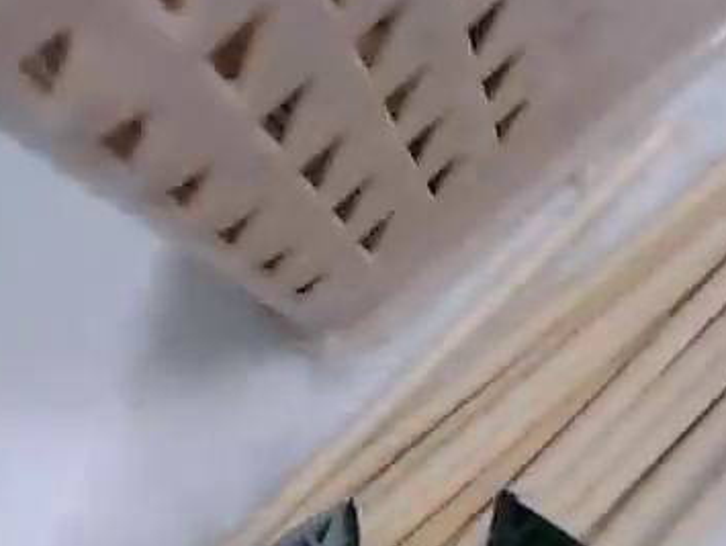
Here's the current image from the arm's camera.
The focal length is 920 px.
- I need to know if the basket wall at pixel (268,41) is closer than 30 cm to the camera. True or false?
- True
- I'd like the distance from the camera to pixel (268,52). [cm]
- ~12.3 cm
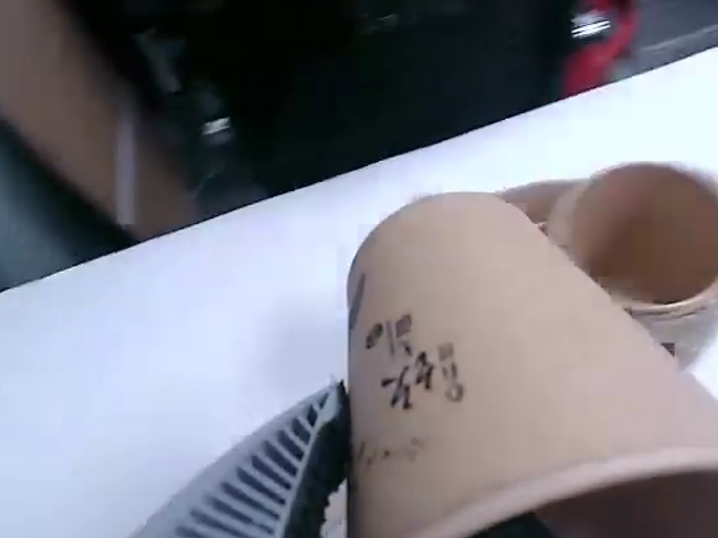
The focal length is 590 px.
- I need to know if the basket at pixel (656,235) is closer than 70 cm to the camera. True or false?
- True
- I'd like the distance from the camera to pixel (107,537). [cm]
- ~38.7 cm
